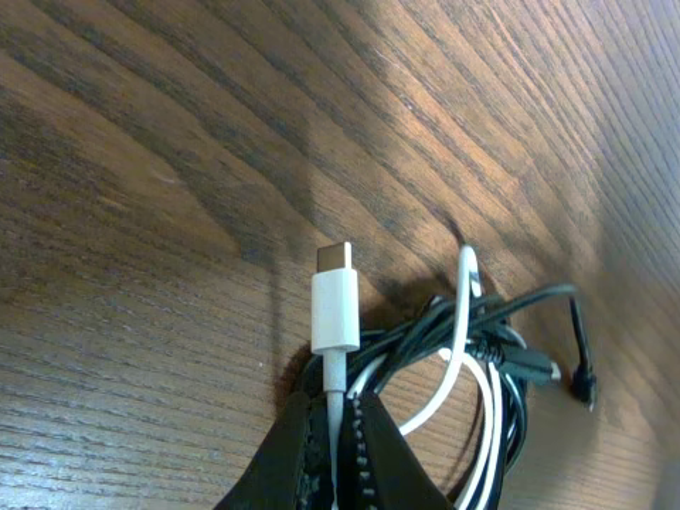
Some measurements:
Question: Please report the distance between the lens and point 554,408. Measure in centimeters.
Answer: 22.9

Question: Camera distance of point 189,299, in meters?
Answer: 0.116

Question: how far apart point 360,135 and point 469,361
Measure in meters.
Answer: 0.095

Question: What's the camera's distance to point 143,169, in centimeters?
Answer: 10.4

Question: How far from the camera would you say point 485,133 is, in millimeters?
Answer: 161

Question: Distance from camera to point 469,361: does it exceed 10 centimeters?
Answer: yes

